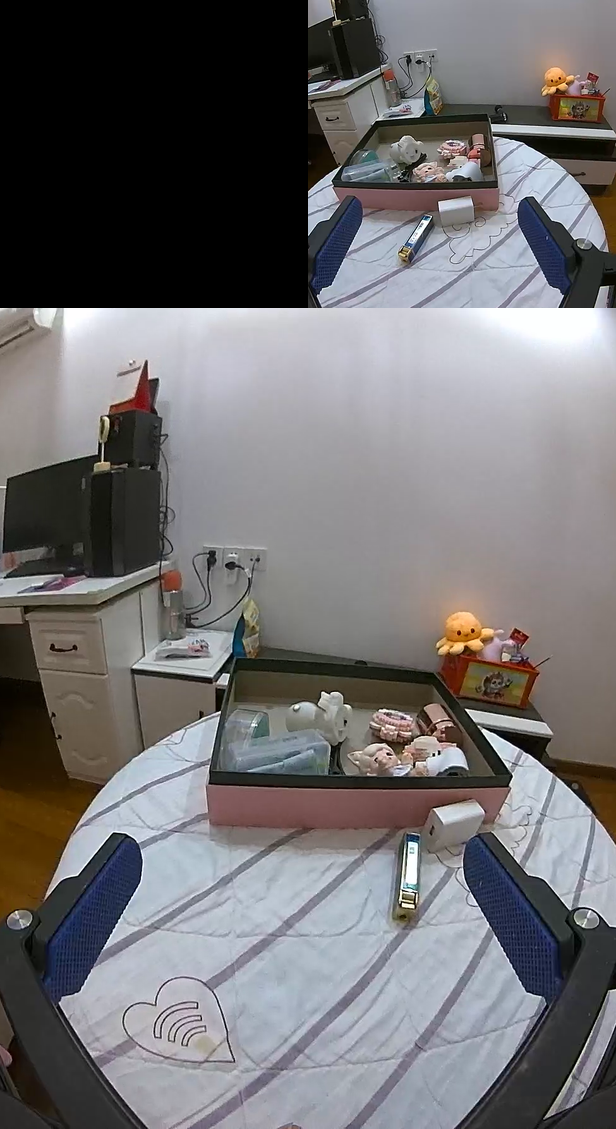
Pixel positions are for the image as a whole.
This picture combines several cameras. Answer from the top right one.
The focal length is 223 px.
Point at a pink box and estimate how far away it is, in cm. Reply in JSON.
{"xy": [414, 198], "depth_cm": 33.6}
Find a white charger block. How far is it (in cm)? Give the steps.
Pixel: (455, 211)
Edges: (439, 214), (474, 208)
Size in pixels = sqrt((474 - 439)**2 + (214 - 208)**2) = 36 px
Actual size ~ 5.0 cm
Distance = focal length * actual size / size in pixels = 223 * 5.0 / 36 = 31.0 cm
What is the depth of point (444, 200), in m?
0.314
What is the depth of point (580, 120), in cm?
110.1
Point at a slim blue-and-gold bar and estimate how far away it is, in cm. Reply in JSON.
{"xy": [417, 234], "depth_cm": 29.2}
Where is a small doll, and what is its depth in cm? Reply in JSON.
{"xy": [428, 171], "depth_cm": 37.0}
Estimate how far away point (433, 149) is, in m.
0.497
